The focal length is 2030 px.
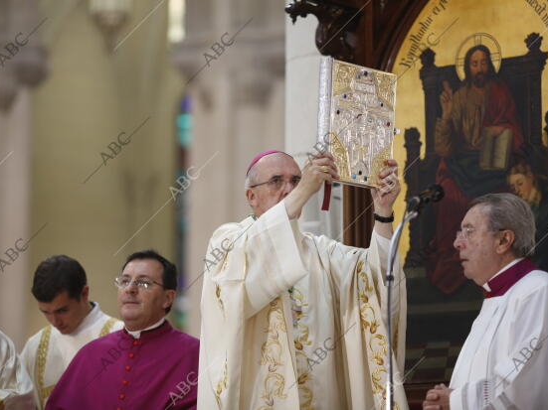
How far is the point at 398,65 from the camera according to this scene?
38.9ft

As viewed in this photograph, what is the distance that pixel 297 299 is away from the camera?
34.0ft

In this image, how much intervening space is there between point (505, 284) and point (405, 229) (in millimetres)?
2224

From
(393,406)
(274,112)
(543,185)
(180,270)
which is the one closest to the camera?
(393,406)

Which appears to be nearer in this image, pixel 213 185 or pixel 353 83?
pixel 353 83

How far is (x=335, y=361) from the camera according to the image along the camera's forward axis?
33.8 feet

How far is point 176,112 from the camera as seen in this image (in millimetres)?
34775

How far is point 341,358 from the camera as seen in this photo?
408 inches

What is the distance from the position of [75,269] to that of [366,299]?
4.05 m

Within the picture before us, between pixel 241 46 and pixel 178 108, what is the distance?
7.08m

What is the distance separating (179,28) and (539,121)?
23.3 metres

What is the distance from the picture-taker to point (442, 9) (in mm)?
11636

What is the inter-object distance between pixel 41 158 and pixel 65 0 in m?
2.43

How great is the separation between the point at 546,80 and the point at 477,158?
2.50ft

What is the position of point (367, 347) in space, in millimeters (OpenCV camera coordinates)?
(466, 714, 10103)

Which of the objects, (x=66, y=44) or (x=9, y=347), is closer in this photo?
(x=9, y=347)

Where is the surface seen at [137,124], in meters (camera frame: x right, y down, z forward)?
(-2.32, -1.37, 34.49)

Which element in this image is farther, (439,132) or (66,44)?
(66,44)

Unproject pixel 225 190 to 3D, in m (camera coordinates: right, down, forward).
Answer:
(-0.67, -0.21, 27.94)

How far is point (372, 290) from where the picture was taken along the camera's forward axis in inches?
399

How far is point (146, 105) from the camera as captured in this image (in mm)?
34555

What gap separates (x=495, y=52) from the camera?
11.3 metres

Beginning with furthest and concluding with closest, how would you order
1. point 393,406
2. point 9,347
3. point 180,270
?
point 180,270
point 9,347
point 393,406
